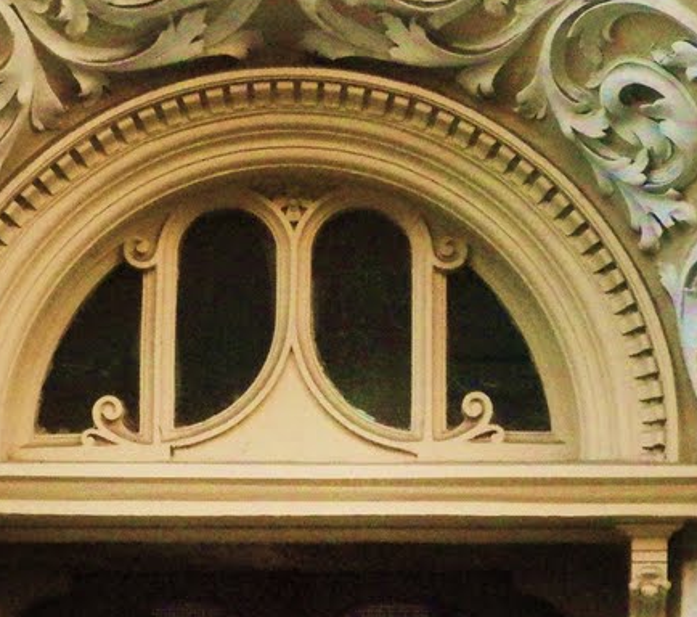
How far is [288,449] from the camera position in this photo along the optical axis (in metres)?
11.5

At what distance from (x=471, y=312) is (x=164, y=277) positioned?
1146 millimetres

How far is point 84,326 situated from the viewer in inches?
460

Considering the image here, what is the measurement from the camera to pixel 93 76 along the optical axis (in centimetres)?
1133

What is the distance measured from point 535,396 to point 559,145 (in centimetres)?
93

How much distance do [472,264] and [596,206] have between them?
55cm

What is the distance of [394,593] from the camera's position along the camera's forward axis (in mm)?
11737

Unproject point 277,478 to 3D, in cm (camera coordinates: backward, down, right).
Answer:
(-1106, 60, -25)

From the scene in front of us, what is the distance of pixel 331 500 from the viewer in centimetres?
1109

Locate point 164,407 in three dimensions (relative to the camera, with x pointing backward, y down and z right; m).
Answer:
(-11.52, 0.36, -0.67)

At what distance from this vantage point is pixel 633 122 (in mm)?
11161

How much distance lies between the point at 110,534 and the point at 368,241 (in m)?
1.48

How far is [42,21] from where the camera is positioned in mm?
11180

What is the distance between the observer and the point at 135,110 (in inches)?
449

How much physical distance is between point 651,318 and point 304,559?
157 cm

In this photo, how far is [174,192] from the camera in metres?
11.6

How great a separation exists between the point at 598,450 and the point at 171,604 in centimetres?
173

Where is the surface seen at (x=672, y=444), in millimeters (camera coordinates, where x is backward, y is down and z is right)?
(-11264, 486, 1157)
